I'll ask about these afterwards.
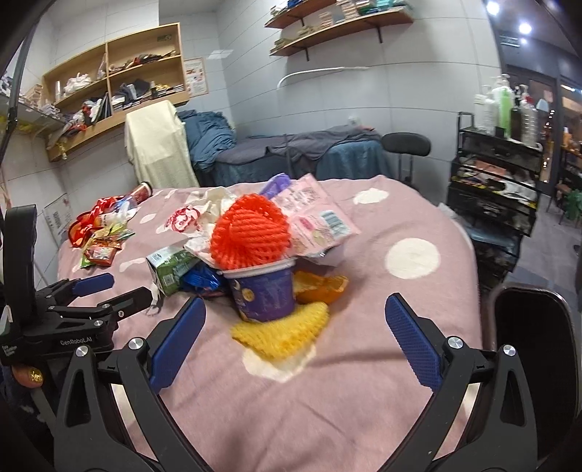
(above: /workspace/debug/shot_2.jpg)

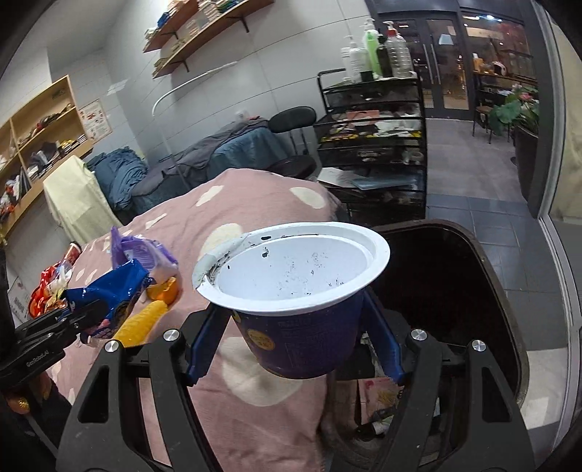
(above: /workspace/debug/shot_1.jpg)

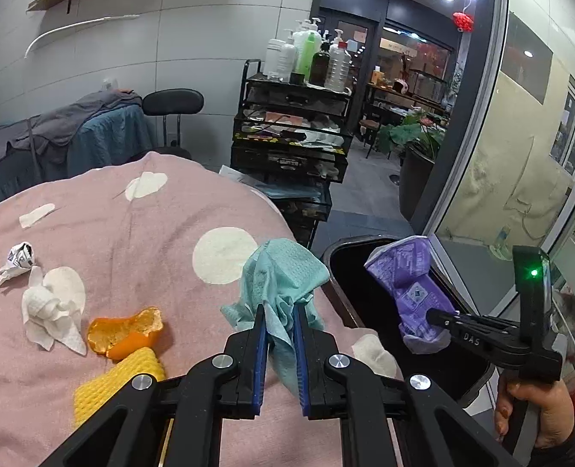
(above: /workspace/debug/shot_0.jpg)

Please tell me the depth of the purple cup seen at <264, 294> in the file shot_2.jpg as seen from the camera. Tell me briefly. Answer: It's about 21.4 cm away.
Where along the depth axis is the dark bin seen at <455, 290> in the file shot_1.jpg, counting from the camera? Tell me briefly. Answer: Close to 27.6 cm.
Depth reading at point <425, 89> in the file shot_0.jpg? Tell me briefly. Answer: 357.2 cm from the camera.
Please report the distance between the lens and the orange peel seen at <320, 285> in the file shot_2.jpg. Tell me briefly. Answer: 26.7 cm, roughly.
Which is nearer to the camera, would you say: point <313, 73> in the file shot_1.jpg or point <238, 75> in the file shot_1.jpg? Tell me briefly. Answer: point <313, 73> in the file shot_1.jpg
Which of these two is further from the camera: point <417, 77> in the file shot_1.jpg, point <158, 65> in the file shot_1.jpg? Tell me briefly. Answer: I'd go with point <158, 65> in the file shot_1.jpg.
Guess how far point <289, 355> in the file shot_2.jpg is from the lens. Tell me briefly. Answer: It's about 17.7 cm away.
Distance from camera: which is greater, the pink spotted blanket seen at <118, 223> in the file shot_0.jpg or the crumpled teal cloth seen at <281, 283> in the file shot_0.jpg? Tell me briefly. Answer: The pink spotted blanket is more distant.
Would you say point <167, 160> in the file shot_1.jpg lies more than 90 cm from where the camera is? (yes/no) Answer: yes
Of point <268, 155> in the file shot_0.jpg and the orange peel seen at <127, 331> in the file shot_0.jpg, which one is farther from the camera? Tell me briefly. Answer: point <268, 155> in the file shot_0.jpg
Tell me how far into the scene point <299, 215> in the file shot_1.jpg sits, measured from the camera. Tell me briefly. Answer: I'd say 33.1 cm.
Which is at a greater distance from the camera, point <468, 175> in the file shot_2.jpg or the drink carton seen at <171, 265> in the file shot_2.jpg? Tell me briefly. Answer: point <468, 175> in the file shot_2.jpg
